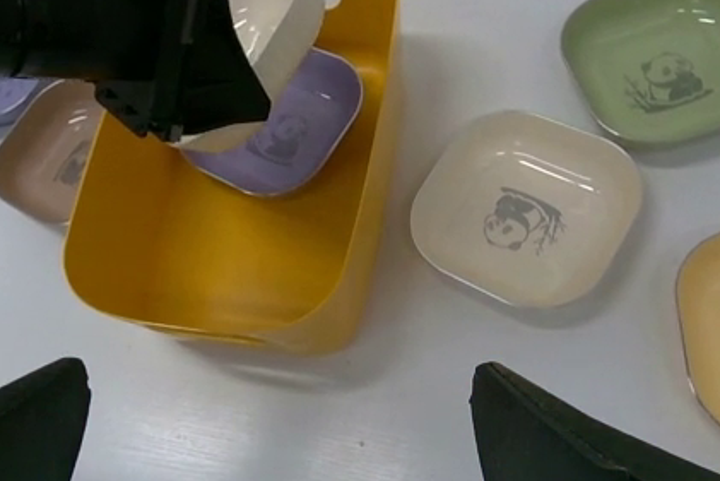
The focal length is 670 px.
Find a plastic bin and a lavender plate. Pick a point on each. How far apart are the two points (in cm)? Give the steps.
Plastic bin: at (178, 254), depth ≈ 57.3 cm
Lavender plate: at (315, 108), depth ≈ 57.2 cm
Offset in the image plane ≈ 17.0 cm
Depth offset = 57.3 - 57.2 = 0.1 cm
Total distance = √(offset in the image plane² + depth offset²) = √(17.0² + 0.1²) = 17.0 cm
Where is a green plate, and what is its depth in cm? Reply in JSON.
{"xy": [681, 55], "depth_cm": 52.3}
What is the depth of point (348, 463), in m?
0.479
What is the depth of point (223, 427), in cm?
51.3
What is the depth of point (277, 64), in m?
0.403
